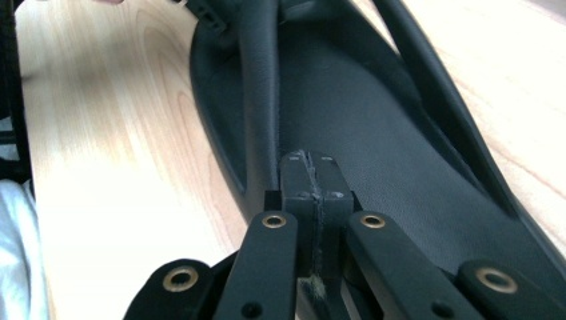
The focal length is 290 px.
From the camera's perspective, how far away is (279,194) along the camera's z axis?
0.293 ft

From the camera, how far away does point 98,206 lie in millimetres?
187

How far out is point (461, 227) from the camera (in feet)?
0.36

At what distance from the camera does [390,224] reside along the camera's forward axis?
0.226 feet

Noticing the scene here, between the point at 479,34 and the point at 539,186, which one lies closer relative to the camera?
the point at 539,186

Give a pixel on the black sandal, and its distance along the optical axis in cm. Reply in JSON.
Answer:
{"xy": [381, 120], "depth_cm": 15.6}

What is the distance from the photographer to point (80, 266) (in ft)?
0.57

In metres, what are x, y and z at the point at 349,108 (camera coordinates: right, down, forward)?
(0.038, -0.029, 0.166)

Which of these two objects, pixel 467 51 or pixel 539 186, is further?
pixel 467 51

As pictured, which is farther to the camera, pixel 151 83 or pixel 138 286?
pixel 151 83

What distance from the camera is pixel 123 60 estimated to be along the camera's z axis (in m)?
0.24

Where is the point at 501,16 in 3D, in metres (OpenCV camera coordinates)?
(0.127, -0.083, 0.167)

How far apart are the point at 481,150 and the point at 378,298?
0.11 metres

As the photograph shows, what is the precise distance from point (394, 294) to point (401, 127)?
115 millimetres

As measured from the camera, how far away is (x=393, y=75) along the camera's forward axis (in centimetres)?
16.4

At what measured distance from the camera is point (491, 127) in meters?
0.14

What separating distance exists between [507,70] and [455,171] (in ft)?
0.25

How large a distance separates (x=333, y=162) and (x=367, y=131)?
0.07m
